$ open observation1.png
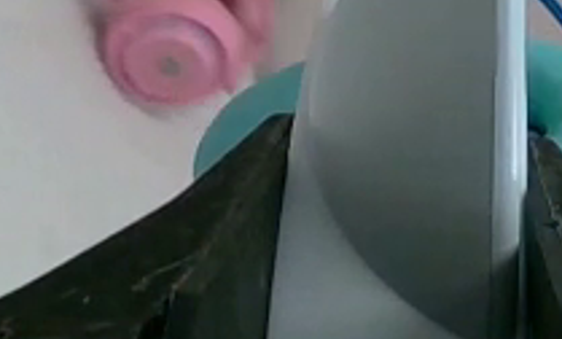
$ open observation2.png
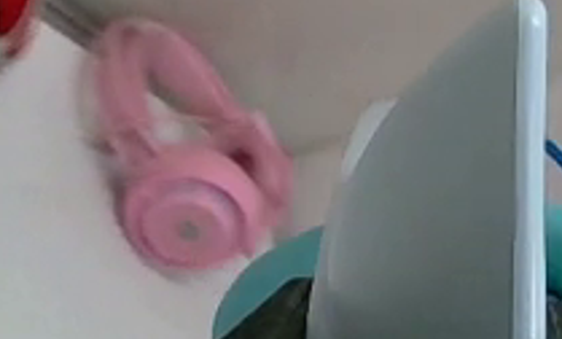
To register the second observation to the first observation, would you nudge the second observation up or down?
up
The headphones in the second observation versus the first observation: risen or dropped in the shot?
dropped
